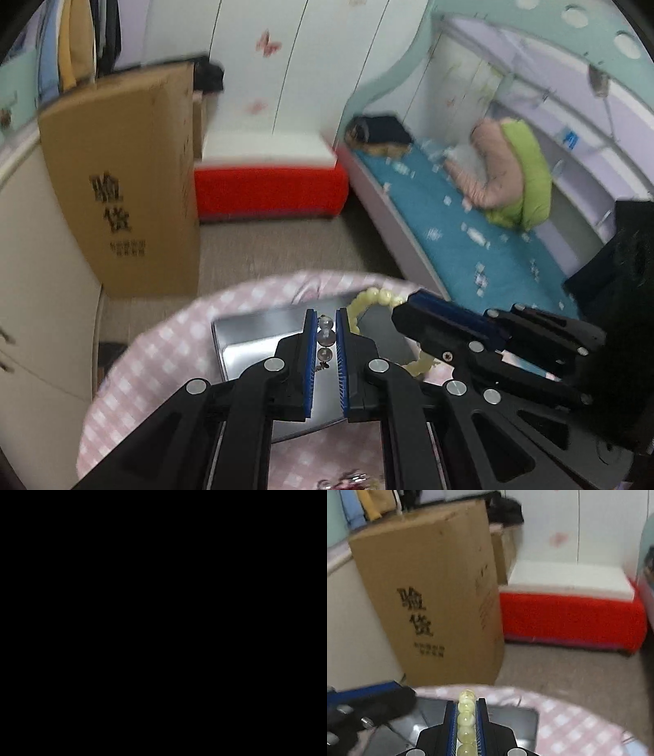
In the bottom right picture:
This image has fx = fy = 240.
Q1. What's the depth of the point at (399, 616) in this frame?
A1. 91.8 cm

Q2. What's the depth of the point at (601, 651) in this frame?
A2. 127.8 cm

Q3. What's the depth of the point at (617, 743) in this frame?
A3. 21.2 cm

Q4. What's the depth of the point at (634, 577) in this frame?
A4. 126.9 cm

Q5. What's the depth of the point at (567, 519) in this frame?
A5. 120.3 cm

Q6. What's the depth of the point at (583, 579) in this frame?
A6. 116.2 cm

